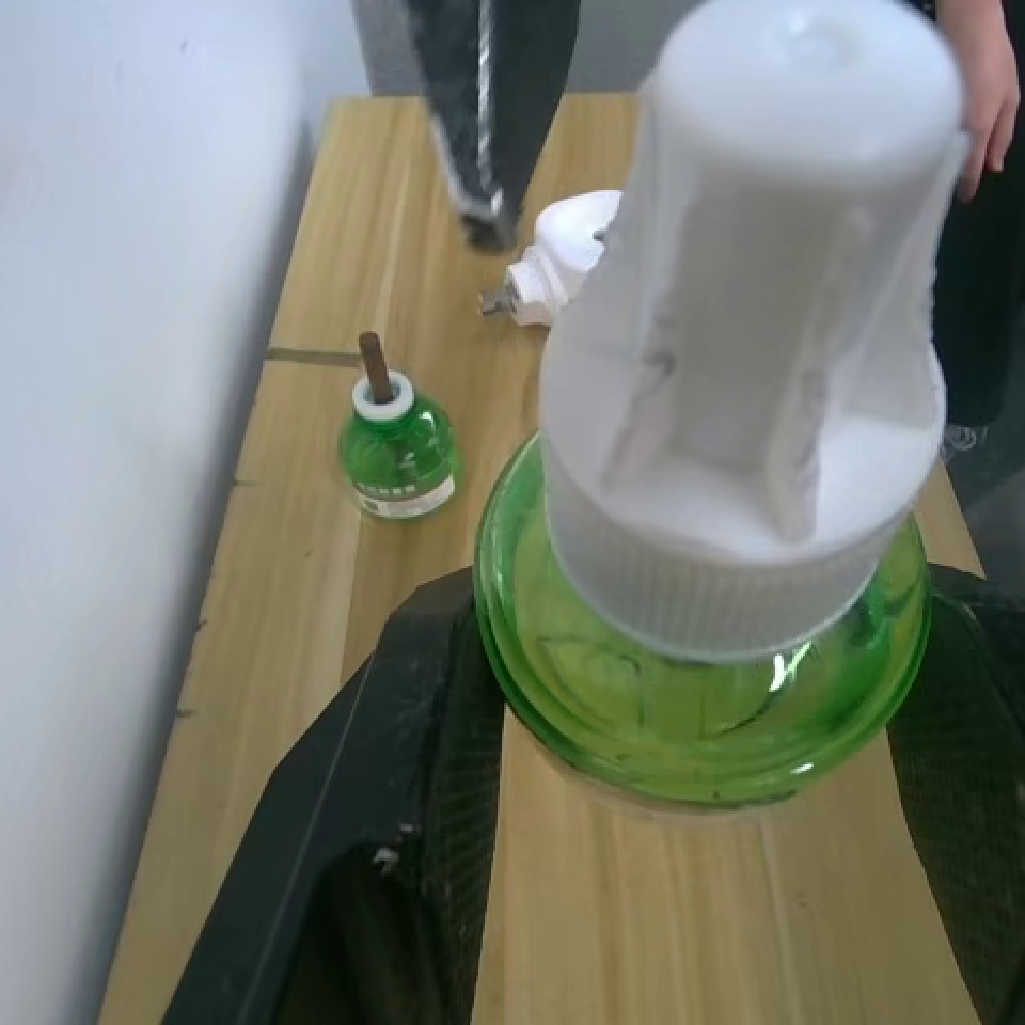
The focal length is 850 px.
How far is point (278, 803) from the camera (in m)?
0.062
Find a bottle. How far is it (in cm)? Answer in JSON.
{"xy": [398, 449], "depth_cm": 30.8}
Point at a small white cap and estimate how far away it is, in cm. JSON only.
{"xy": [684, 426], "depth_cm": 5.5}
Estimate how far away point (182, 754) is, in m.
0.274
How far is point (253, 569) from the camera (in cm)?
31.7
